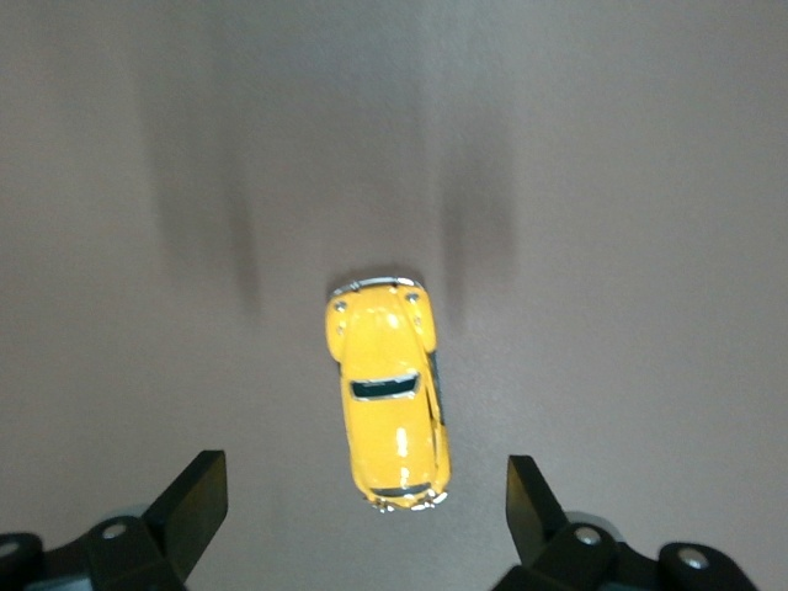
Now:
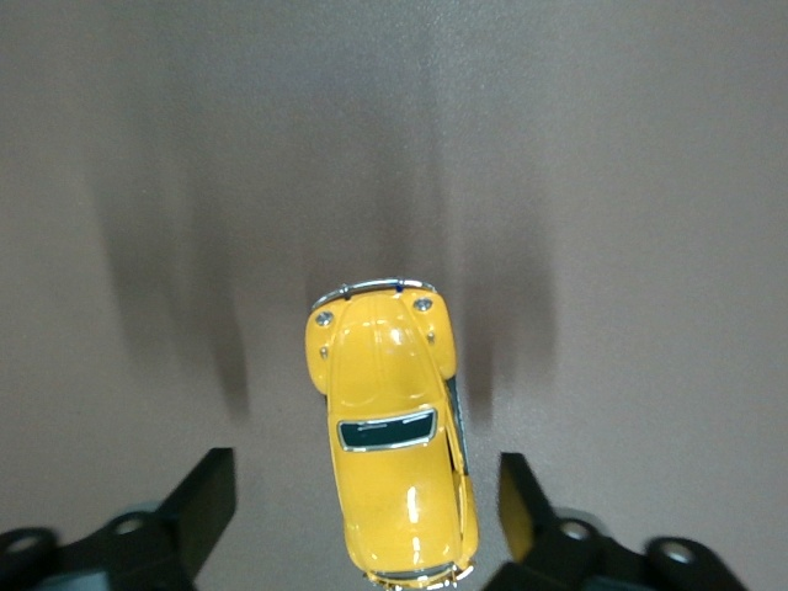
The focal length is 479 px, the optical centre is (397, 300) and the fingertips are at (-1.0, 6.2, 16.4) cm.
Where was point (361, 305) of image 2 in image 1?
[367, 297]
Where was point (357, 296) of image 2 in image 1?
[364, 290]
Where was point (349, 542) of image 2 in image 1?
[355, 469]
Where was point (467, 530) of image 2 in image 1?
[441, 463]
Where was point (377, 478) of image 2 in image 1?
[376, 420]
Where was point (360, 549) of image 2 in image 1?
[363, 475]
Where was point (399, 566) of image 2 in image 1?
[391, 486]
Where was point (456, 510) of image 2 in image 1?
[433, 446]
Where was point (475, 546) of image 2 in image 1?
[448, 477]
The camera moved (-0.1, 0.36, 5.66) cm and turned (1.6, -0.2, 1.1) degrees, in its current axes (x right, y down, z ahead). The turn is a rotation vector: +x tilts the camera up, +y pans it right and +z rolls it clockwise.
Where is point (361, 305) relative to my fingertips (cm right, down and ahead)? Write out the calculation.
Same point in image 1: (367, 297)
Lens distortion: small
Without the rotation = (367, 297) rotated by (-1.6, 0.2, -1.1) degrees = (369, 311)
Disparity in x = 369 − 361 = 8 px, too small to triangulate
Depth ≈ 14.5 cm
Right of the camera = (x − centre x) × depth / focal length = (361 − 397) × 14.5 / 479 = -1.1 cm
Down from the camera = (y − centre y) × depth / focal length = (305 − 300) × 14.5 / 479 = 0.2 cm
From the fingertips = (right, down, depth) − fingertips = (-1.1, 0.2, 14.5) − (-1.0, 6.2, 16.4) = (-0.1, -6.0, -1.9) cm
Between the fingers? no
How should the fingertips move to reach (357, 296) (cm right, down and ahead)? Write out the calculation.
Same point in image 1: (364, 290)
Lens distortion: small
Without the rotation = (364, 290) rotated by (-1.6, 0.2, -1.1) degrees = (366, 304)
Disparity in x = 366 − 357 = 9 px, too small to triangulate
Depth ≈ 15.0 cm
Right of the camera = (x − centre x) × depth / focal length = (357 − 397) × 15.0 / 479 = -1.3 cm
Down from the camera = (y − centre y) × depth / focal length = (296 − 300) × 15.0 / 479 = -0.1 cm
From the fingertips = (right, down, depth) − fingertips = (-1.3, -0.1, 15.0) − (-1.0, 6.2, 16.4) = (-0.3, -6.3, -1.4) cm
Between the fingers? no
